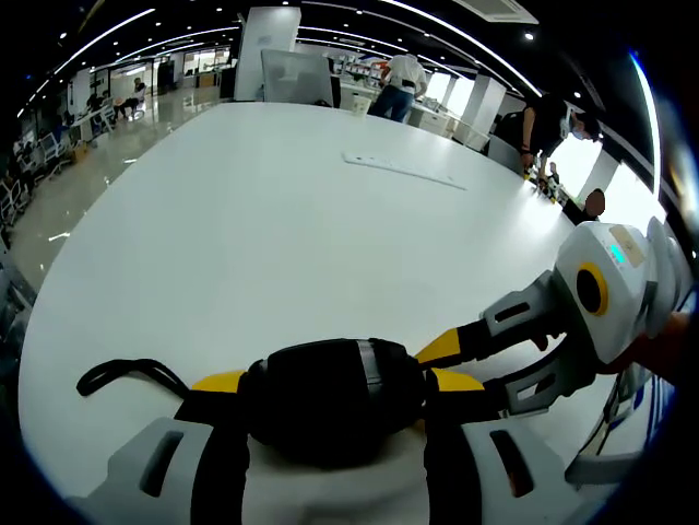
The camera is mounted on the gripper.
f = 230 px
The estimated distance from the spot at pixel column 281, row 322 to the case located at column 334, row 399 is 0.12 m.
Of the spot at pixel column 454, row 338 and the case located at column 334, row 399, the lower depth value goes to the case located at column 334, row 399.
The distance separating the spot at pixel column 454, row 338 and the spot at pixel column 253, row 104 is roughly 1.06 m.
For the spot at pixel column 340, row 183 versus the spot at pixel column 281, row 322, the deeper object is the spot at pixel column 340, row 183.
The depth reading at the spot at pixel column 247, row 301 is 0.19 m.
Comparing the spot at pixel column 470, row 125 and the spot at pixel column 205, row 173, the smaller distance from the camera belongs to the spot at pixel column 205, row 173.
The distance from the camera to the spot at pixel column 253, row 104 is 0.74 m.
